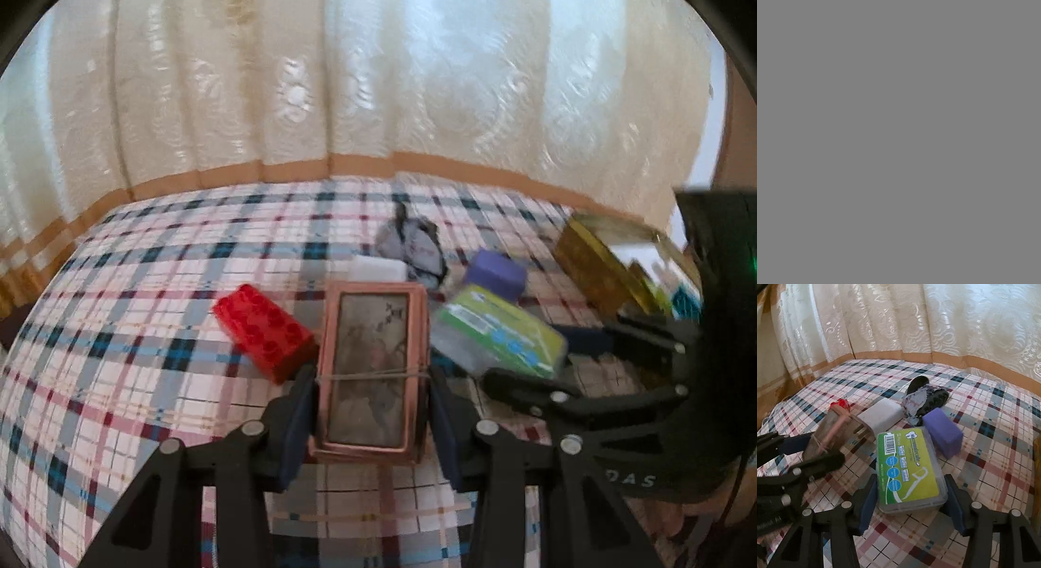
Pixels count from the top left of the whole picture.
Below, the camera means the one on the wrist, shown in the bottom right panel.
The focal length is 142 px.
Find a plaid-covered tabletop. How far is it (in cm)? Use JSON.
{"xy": [989, 425], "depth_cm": 16.7}
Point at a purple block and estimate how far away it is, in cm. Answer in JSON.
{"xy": [942, 433], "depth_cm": 12.0}
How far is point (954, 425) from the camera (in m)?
0.121
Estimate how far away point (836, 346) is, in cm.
40.3
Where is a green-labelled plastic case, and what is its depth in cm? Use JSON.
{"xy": [909, 468], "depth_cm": 10.9}
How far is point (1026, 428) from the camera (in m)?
0.157
